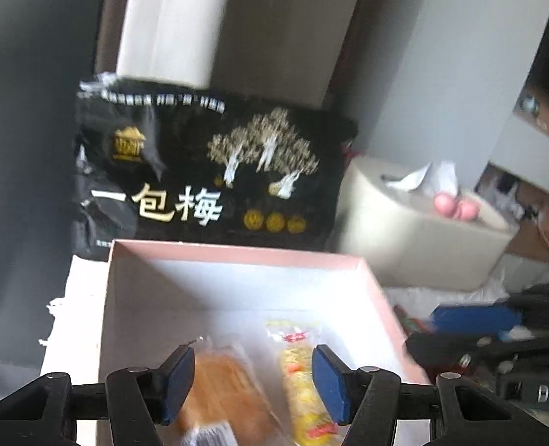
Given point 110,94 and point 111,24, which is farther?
point 111,24

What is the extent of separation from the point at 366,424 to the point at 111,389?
0.063 m

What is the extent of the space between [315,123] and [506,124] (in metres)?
1.042

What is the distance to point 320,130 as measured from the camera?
0.312 metres

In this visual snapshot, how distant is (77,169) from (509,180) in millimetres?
1840

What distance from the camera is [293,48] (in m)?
0.693

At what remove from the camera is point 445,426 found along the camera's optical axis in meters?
0.063

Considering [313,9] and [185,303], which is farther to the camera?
[313,9]

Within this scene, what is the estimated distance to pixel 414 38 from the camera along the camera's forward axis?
83.1 cm

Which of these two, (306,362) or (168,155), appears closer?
(306,362)

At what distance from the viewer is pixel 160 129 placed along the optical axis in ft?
0.900

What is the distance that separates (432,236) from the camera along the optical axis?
14.01 inches

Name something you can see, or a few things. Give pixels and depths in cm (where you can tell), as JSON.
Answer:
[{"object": "pink box", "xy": [250, 251], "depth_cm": 26.5}, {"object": "beige tissue box", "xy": [413, 234], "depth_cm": 35.1}, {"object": "yellow puffed-grain bar", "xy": [302, 382]}, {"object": "wrapped round bun", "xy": [231, 397], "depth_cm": 19.3}, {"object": "big black snack bag", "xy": [211, 183], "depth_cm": 30.8}]

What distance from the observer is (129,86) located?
0.250 meters

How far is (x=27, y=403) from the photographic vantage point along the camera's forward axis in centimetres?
6.8

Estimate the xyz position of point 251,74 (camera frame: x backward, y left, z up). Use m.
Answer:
(-0.688, 0.042, 0.293)

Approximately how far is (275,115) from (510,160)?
1165 mm

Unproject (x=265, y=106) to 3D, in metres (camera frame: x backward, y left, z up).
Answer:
(-0.286, 0.006, 0.093)
